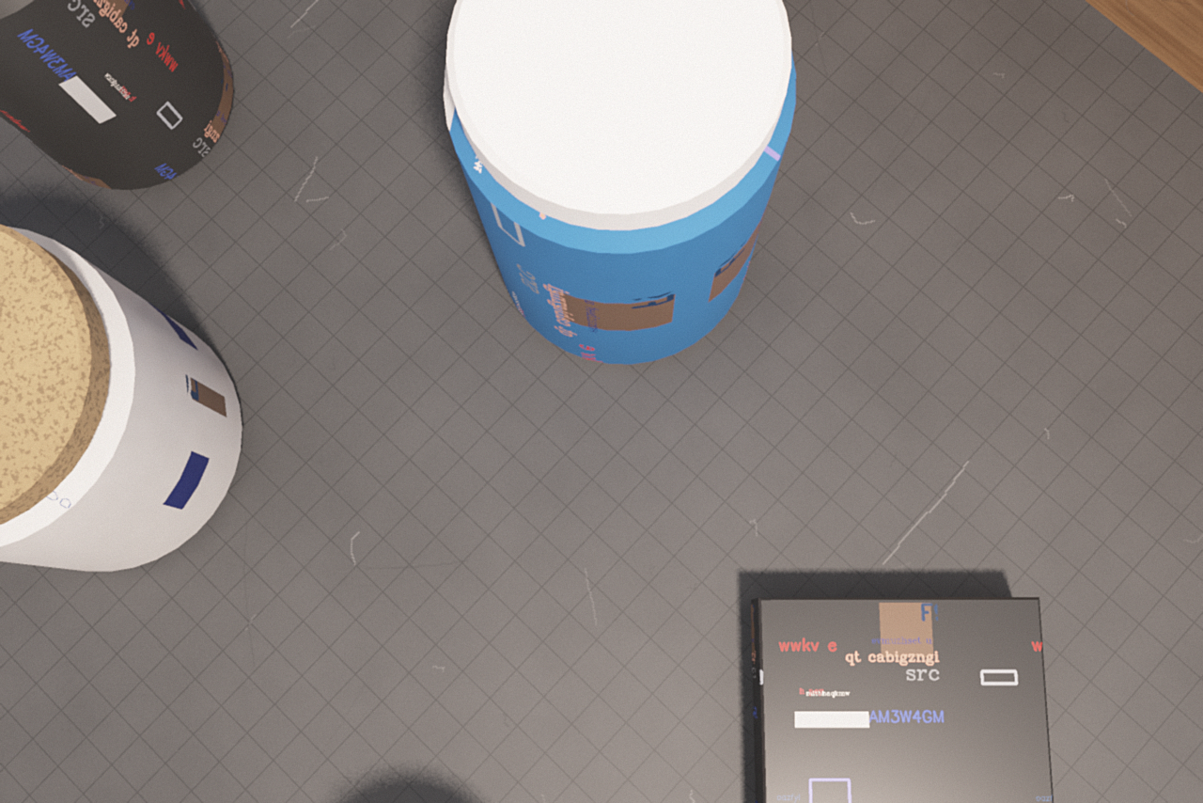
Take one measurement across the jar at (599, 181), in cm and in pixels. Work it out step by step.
Real size: about 7.4 cm
Edges: (467, 181), (773, 181)
Size in the image = 773 - 467 = 306 px
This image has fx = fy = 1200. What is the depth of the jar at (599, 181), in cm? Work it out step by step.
Distance from the camera = focal length * real size / size in the image = 1200 * 7.4 / 306 = 29.0 cm
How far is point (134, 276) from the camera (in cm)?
42.1
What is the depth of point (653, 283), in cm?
31.4
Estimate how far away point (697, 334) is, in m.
0.394
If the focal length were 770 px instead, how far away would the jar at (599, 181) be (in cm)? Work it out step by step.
Distance from the camera = focal length * real size / size in the image = 770 * 7.4 / 306 = 18.6 cm
